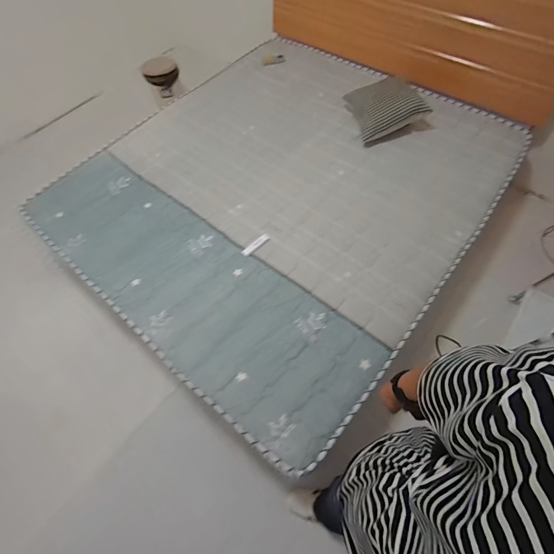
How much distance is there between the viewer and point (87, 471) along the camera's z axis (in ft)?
5.69

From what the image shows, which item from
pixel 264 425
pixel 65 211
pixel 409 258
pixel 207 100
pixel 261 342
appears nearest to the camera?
pixel 264 425

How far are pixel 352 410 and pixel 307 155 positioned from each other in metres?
1.19

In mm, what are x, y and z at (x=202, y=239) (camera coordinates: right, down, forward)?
(-317, -160, 1332)

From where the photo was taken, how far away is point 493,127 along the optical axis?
156.2 cm

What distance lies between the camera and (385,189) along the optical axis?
143.5cm

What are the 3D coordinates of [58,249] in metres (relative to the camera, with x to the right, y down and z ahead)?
(-0.910, -0.114, 1.306)

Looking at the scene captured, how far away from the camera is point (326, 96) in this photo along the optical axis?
175.6 centimetres

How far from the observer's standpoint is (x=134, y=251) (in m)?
1.31

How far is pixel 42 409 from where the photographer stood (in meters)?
1.53

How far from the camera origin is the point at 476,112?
1633mm

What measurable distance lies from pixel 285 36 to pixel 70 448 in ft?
9.17

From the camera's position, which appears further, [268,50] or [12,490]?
[268,50]

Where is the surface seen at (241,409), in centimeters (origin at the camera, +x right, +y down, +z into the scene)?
(-11.3, 41.9, 98.9)

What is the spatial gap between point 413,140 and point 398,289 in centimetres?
86.6

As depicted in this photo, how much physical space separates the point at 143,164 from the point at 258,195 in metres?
0.62

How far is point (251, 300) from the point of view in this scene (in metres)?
1.18

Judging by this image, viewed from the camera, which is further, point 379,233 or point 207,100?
point 207,100

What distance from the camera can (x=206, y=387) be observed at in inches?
41.00

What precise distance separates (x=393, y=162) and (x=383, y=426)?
1.21 metres

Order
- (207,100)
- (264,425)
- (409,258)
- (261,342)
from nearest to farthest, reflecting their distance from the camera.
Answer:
(264,425)
(261,342)
(409,258)
(207,100)

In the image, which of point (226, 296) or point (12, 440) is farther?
point (12, 440)

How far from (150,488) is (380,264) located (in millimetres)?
1477
